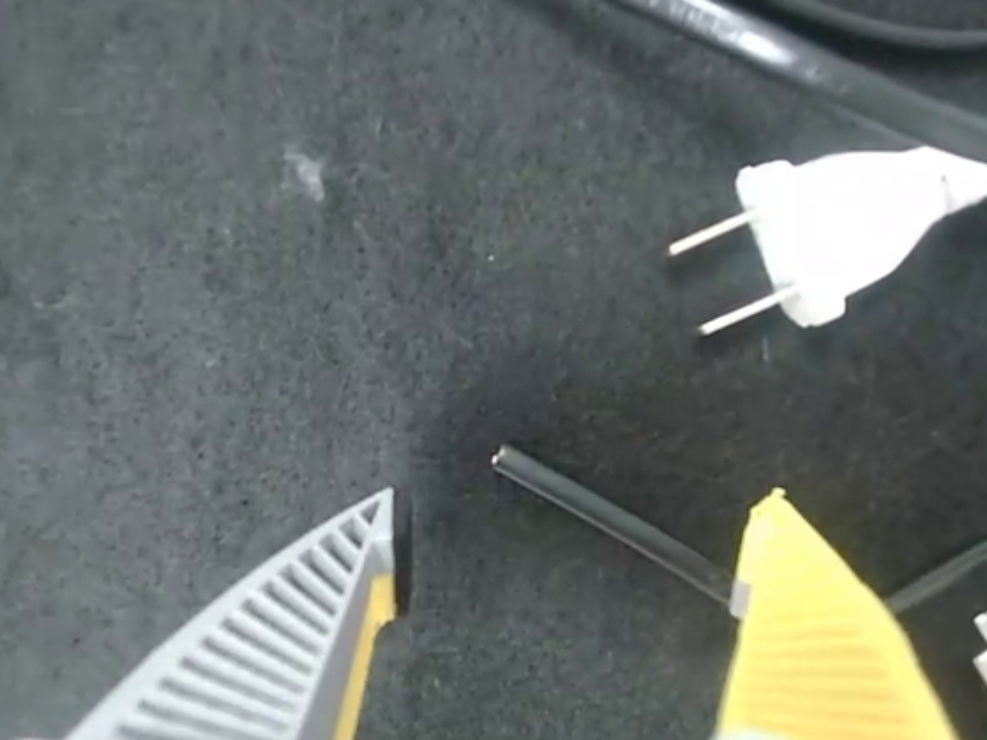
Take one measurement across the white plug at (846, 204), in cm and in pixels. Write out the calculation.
Physical size: about 1.9 cm
Opposite edges: (841, 155), (857, 290)
Size in the image = sqrt((857 - 841)^2 + (290 - 155)^2) = 136 px
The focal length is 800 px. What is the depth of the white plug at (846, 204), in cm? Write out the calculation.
Distance from the camera = focal length * physical size / size in the image = 800 * 1.9 / 136 = 11.2 cm
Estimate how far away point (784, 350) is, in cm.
12.6
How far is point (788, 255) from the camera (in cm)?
11.2
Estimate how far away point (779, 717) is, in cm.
8.6
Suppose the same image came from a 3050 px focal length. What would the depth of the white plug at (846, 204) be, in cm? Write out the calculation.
Distance from the camera = focal length * physical size / size in the image = 3050 * 1.9 / 136 = 42.6 cm
